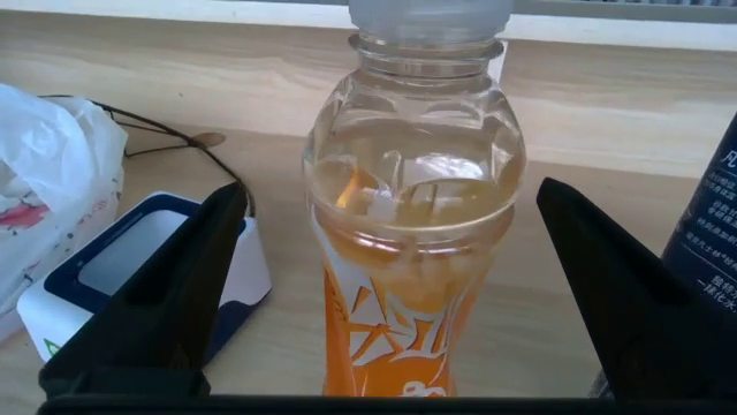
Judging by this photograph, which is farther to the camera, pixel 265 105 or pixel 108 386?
pixel 265 105

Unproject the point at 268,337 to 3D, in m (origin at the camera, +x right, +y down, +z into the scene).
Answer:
(-0.065, 0.087, 0.254)

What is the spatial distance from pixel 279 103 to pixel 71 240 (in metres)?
0.276

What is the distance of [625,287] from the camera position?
0.273 feet

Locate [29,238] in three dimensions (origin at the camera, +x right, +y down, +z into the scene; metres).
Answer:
(-0.251, 0.023, 0.280)

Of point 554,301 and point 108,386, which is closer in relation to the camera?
point 108,386

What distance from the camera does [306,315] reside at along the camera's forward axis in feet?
0.877

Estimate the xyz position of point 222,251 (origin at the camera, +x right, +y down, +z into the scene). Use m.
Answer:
(-0.037, 0.011, 0.097)

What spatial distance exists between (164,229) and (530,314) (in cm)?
25.7

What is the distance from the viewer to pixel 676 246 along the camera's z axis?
5.61 inches

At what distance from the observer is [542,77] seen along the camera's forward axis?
1.244ft

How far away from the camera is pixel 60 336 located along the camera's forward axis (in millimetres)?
199

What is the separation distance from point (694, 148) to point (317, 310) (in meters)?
0.403

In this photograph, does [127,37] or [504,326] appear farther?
[127,37]

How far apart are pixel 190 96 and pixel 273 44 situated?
0.499 feet

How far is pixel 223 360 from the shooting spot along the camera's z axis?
0.239m

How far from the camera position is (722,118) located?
0.350 m

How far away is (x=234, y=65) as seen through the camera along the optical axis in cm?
46.6

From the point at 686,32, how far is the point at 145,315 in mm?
378

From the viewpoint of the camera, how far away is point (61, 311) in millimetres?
198

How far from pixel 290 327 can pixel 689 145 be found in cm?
42.0

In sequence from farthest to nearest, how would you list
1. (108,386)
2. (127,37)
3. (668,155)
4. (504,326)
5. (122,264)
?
(127,37) → (668,155) → (504,326) → (122,264) → (108,386)

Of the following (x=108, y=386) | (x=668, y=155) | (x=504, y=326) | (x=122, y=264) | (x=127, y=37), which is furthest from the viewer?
(x=127, y=37)
